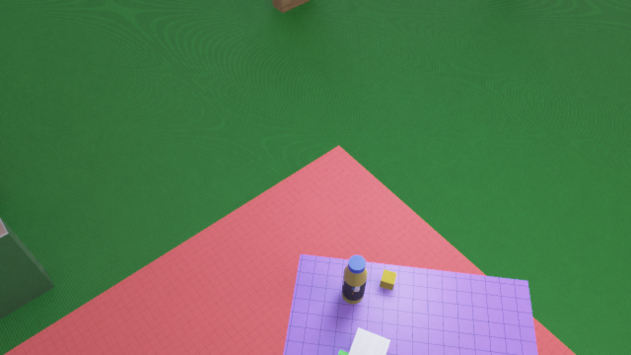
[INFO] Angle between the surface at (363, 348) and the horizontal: 0 degrees
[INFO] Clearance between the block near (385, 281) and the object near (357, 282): 32 millimetres
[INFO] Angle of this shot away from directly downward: 38 degrees
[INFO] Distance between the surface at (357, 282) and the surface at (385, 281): 92 millimetres
